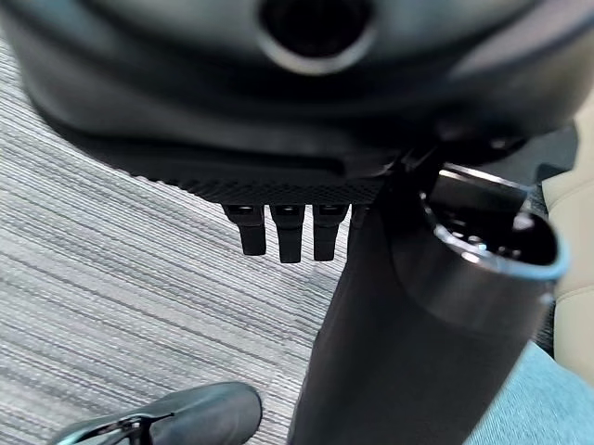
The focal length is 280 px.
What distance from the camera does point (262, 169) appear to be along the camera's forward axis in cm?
6.7

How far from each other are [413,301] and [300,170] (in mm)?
39

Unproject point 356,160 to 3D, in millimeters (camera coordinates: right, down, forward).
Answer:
(11, -16, 64)

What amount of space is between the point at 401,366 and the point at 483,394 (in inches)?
0.79

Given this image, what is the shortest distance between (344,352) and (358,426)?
0.02 meters

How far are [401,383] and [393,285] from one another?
25mm

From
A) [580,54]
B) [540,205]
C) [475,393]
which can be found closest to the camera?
[580,54]

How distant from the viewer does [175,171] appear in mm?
67

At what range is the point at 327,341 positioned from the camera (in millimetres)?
83

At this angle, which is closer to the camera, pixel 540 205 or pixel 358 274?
pixel 358 274

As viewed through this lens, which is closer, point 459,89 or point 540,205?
point 459,89

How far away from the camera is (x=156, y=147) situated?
60mm

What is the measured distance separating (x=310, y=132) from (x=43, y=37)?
0.05m

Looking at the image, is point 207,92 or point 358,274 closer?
point 207,92

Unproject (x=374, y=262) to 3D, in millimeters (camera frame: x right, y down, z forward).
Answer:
(15, 7, 67)

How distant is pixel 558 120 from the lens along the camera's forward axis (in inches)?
2.23

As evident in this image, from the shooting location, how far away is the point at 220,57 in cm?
4.6

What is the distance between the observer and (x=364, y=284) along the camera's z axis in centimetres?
7.0

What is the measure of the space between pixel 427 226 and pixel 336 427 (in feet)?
0.21

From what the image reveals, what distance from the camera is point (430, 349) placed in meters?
0.06

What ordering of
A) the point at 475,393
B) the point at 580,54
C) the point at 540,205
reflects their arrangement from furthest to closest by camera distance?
the point at 540,205
the point at 475,393
the point at 580,54

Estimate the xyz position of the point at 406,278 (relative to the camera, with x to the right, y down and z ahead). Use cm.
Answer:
(2.1, 1.0, 6.0)

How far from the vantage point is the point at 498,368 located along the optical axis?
6.2 cm
